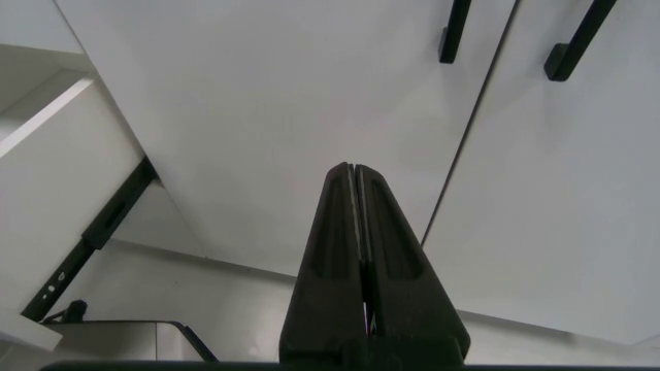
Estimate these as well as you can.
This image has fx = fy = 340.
<question>Give the depth of point (x=29, y=267) relative to the camera. Measure in cm.</question>
<answer>36</answer>
<question>Check whether the distance from the camera to point (x=30, y=308) exceeds 70 cm. (yes/no)</question>
<answer>No</answer>
<question>Measure how far point (x=29, y=267) and point (x=30, y=308) are from each other. Measure in cm.</question>
<answer>5</answer>
